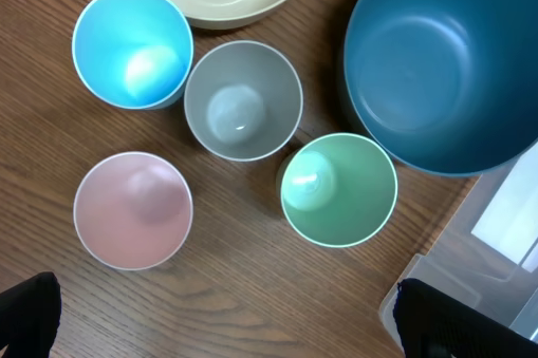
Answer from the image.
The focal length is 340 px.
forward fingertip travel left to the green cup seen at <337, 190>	19 centimeters
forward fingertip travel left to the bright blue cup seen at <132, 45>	23 centimeters
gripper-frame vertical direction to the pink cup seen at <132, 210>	down
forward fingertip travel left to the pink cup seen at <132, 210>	18 centimeters
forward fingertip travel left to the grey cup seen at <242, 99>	23 centimeters
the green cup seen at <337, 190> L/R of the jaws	right
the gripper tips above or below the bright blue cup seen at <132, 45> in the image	below
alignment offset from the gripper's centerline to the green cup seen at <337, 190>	right 9 centimeters, then down 8 centimeters
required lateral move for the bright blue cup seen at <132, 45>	left
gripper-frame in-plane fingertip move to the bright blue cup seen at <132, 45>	left 8 centimeters, then up 4 centimeters
